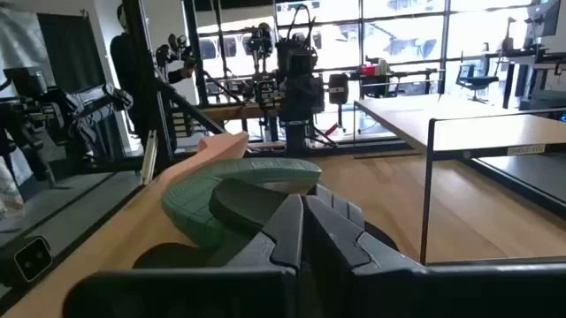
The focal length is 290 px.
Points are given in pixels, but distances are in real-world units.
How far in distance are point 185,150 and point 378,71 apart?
3292 millimetres

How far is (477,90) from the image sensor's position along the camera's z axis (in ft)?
11.951

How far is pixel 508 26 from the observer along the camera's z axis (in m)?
3.360

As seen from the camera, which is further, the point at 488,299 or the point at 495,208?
the point at 495,208

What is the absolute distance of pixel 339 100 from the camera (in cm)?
59.6

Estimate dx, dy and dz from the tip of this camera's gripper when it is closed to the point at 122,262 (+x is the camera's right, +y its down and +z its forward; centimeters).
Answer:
(-23.1, 12.8, 28.8)

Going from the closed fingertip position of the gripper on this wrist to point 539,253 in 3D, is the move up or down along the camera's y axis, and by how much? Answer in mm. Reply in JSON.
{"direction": "down", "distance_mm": 99}

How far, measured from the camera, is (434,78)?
3785 millimetres

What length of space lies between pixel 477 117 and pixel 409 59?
400.3 cm

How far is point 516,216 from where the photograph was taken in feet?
1.410

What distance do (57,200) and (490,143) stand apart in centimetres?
80.0

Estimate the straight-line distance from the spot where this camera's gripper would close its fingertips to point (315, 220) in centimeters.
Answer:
2.2

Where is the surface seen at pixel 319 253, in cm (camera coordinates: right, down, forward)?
(1.1, 2.8, 8.4)

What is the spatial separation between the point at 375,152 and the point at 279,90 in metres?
0.306

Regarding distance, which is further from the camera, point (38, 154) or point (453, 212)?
point (38, 154)

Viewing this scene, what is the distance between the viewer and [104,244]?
0.445 m

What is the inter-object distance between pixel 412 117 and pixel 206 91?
1.746 m

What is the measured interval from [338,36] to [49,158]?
3.905 m

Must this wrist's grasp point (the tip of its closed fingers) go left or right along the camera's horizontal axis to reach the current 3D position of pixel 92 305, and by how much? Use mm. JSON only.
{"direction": "left", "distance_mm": 33}

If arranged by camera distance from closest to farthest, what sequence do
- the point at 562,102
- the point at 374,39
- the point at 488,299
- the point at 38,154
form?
1. the point at 488,299
2. the point at 38,154
3. the point at 562,102
4. the point at 374,39

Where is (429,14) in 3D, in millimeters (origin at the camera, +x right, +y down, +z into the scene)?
(1912, -1844, 3664)

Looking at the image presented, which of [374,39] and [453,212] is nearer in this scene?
[453,212]

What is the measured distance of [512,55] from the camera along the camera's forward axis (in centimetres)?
327.1

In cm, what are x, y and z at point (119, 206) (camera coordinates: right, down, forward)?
(-32.2, 9.7, 57.3)

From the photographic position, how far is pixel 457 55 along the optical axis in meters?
3.659

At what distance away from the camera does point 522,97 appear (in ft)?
10.220

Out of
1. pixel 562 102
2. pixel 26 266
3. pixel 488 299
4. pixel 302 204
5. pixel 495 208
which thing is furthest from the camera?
pixel 562 102
